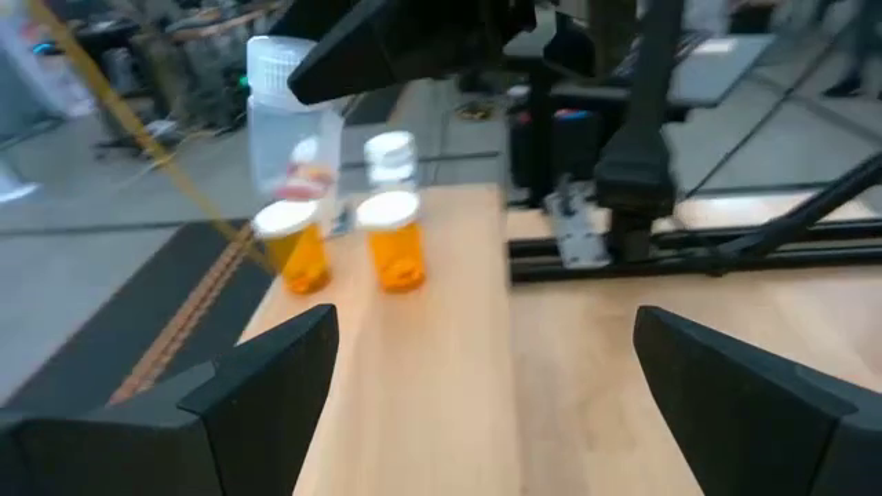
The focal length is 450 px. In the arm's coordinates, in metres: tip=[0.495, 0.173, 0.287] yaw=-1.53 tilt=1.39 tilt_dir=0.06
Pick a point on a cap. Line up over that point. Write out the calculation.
Cap: pixel (387, 211)
Where the gripper would land: below the picture
Offset right in the picture ≈ -0.060 m
Offset up in the picture ≈ 0.208 m
Picture right, in the arm's axes = (cos(yaw), sin(yaw)) = (cos(-1.53), sin(-1.53)) = (0.041, -0.999)
Picture up, in the arm's axes = (-sin(yaw), cos(yaw)) = (0.999, 0.041)
Move = offset right × picture right + offset up × picture up = -0.060 × (0.041, -0.999) + 0.208 × (0.999, 0.041) = (0.205, 0.068) m
New position = tip + move = (0.495, 0.173) + (0.205, 0.068) = (0.700, 0.241) m
Length of the move = √(0.205² + 0.068²) = 0.216 m
Lined up before moving (within 0.02 m)? 0.216 ≥ 0.02, so no
